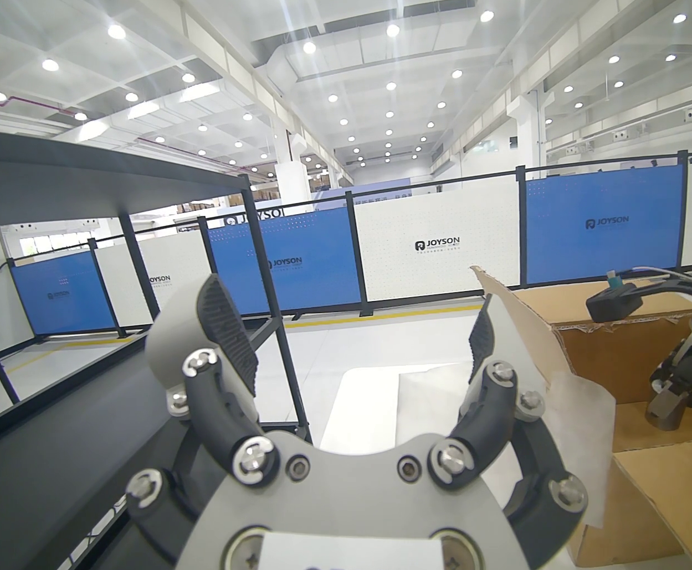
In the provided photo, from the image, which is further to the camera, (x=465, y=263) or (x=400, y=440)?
(x=465, y=263)

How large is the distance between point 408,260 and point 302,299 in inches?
43.54

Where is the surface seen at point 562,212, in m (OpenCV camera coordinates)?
(1.809, -0.610, 2.085)

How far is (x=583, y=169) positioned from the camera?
7.000 ft

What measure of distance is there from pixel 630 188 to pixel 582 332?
267.4 cm

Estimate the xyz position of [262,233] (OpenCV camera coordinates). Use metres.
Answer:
(-0.784, -0.492, 2.515)

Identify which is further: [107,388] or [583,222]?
[583,222]

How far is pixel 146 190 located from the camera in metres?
0.464

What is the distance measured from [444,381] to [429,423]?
0.126 meters

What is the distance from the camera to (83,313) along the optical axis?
114.04 inches

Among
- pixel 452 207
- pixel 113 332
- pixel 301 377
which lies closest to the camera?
pixel 301 377

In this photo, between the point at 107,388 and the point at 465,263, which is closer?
the point at 107,388

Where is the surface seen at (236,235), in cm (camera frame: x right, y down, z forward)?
(-103.5, -47.2, 252.0)

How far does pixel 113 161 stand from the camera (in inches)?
12.33

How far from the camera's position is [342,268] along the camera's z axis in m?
2.524

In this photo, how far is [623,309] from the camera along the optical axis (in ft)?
0.912

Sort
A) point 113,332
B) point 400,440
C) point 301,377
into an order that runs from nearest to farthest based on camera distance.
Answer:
point 400,440
point 301,377
point 113,332

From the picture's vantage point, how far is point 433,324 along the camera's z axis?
2188mm

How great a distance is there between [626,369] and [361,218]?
83.82 inches

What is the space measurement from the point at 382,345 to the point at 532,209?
1.681 meters

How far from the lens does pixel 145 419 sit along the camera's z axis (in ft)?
1.183

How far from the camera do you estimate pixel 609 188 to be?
1969 millimetres

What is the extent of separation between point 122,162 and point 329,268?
221.9 cm
